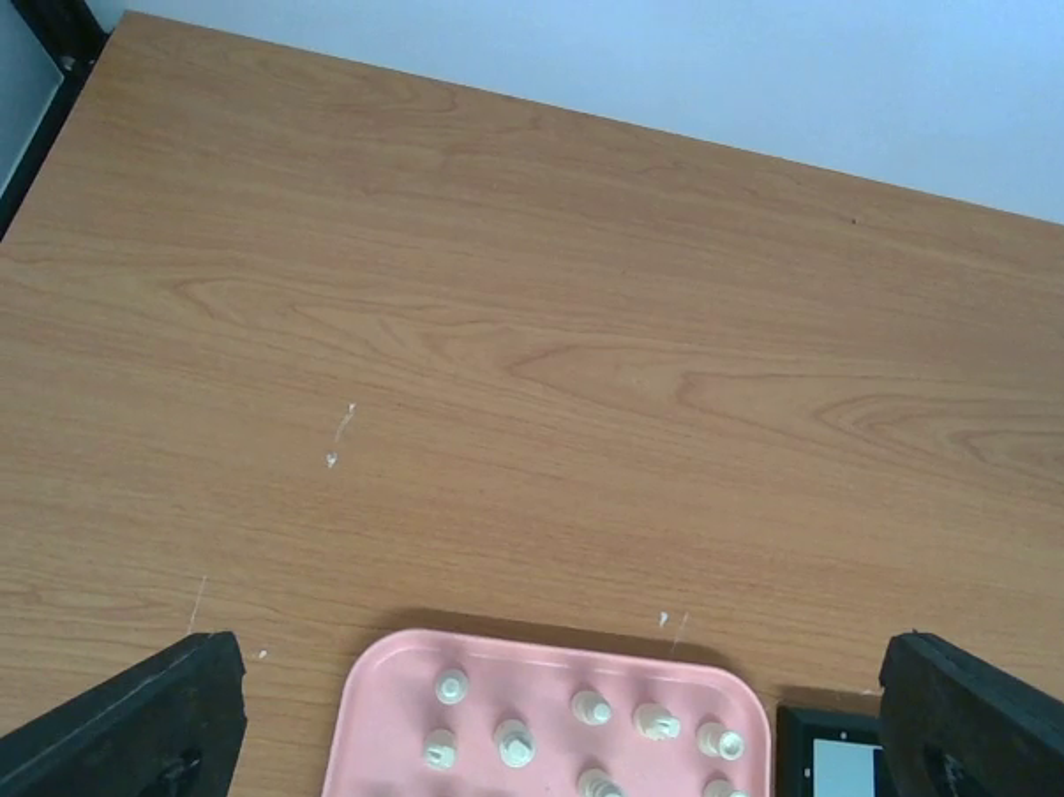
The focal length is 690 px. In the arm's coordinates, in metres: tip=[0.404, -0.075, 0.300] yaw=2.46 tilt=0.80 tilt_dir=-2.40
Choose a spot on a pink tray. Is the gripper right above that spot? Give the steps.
Pink tray: at (378, 776)
Going straight down, the gripper lands at: (482, 682)
Offset right in the picture ~ -0.050 m
Offset up in the picture ~ -0.045 m
Picture right, in the arm's axes = (cos(yaw), sin(yaw)) = (cos(2.46), sin(2.46)) = (-0.777, 0.630)
Picture up, in the arm's axes = (-sin(yaw), cos(yaw)) = (-0.630, -0.777)
Move = offset right * picture right + offset up * picture up = -0.050 * (-0.777, 0.630) + (-0.045) * (-0.630, -0.777) = (0.067, 0.003) m
Goal = tip + move = (0.404, -0.075) + (0.067, 0.003) = (0.471, -0.072) m
Distance to move = sqrt(0.067**2 + 0.003**2) = 0.067 m
Lined up (within 0.02 m)? 0.067 >= 0.02, so no
